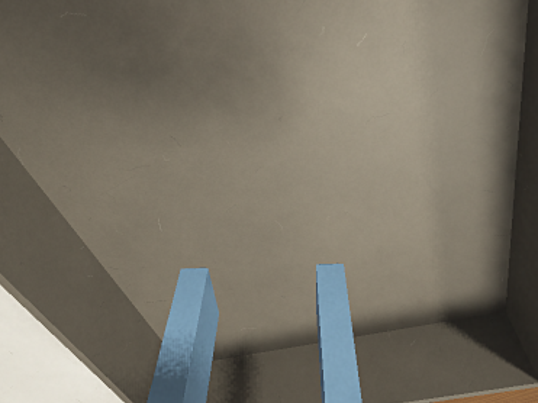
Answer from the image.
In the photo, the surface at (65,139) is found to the left of the gripper.
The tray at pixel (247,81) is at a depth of 141 mm.
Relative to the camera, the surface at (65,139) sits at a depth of 153 mm.
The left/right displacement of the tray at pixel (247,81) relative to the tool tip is 7 mm to the left.
